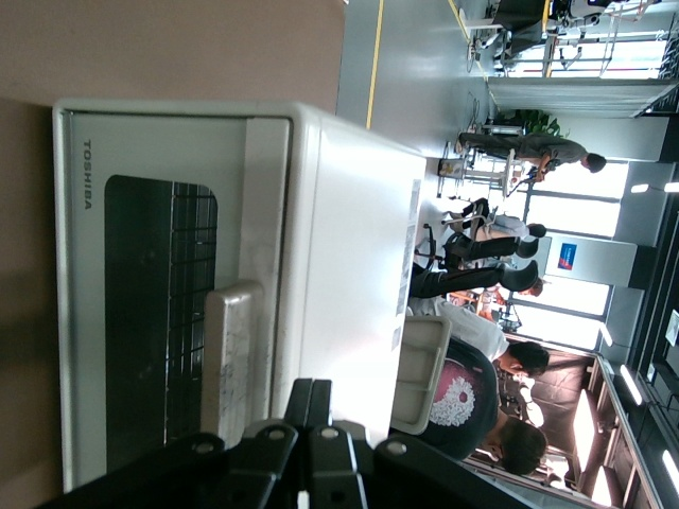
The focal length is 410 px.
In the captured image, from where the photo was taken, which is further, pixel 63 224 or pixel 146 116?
pixel 63 224

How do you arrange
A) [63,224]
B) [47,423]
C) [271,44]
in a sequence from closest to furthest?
1. [63,224]
2. [47,423]
3. [271,44]

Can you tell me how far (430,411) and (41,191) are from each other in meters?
1.328

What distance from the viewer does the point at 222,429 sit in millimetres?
179

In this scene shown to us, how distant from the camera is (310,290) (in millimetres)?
202

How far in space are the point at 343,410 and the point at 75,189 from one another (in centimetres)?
22.4

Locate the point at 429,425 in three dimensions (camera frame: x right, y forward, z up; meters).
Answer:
(0.294, 1.414, -0.593)

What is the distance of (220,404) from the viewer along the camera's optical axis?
0.176 meters

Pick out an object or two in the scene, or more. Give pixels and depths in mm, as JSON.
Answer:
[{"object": "handle", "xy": [231, 360], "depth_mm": 178}]

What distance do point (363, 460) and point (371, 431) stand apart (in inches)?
10.40

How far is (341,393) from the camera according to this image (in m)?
0.266

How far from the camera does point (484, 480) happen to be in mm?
90

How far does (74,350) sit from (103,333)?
0.96 inches

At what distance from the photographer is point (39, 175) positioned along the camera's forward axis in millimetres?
270

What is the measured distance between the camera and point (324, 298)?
0.712 ft

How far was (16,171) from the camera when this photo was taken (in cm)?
25.7

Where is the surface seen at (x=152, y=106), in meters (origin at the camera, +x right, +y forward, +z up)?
(-0.101, 0.214, 0.079)

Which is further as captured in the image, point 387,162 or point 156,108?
point 387,162
